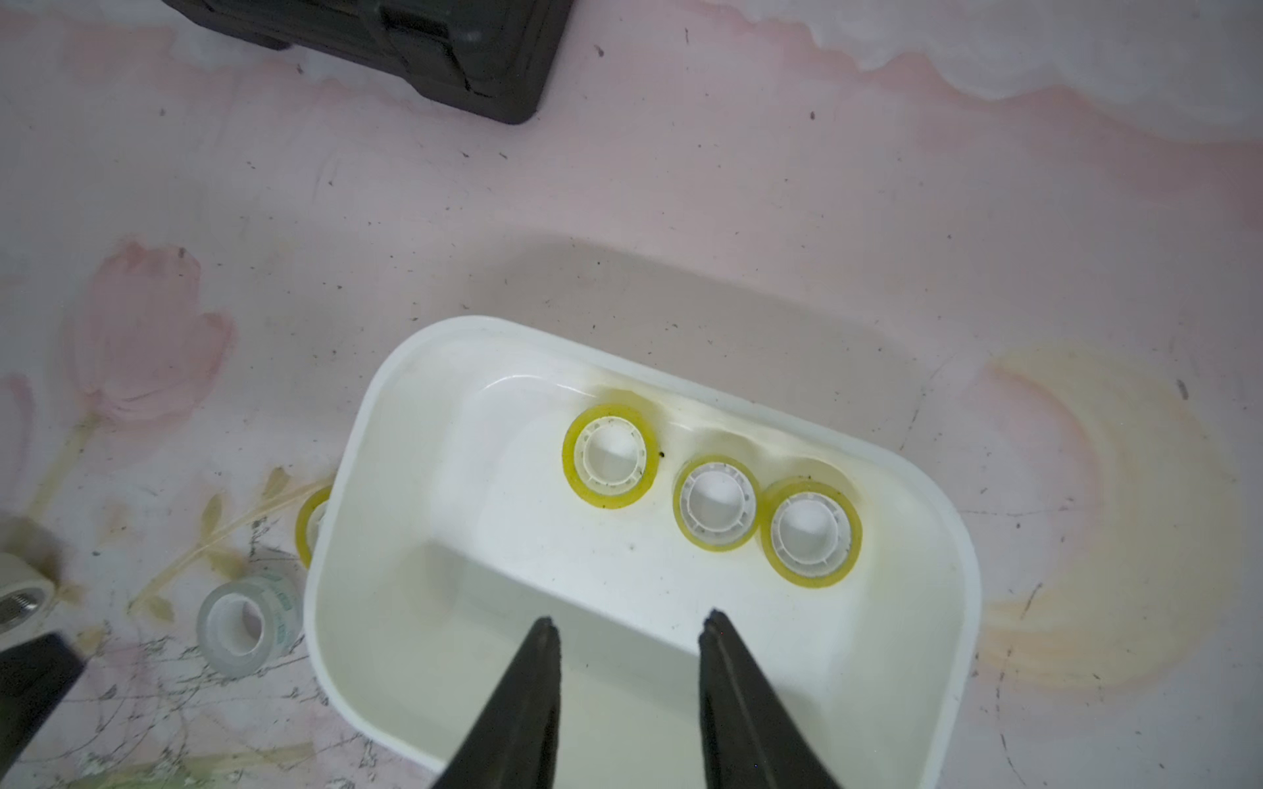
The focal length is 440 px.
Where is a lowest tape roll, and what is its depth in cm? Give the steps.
Pixel: (252, 612)
Edges: (235, 581), (263, 664)
Apparent size = sqrt((263 - 235)^2 + (664 - 581)^2) = 88 px
Real size ≈ 5.0 cm
Distance from the camera = focal length * real size / apparent size = 440 * 5.0 / 88 = 25.0 cm
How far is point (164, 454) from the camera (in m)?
0.269
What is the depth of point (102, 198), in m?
0.285
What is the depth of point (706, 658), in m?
0.088
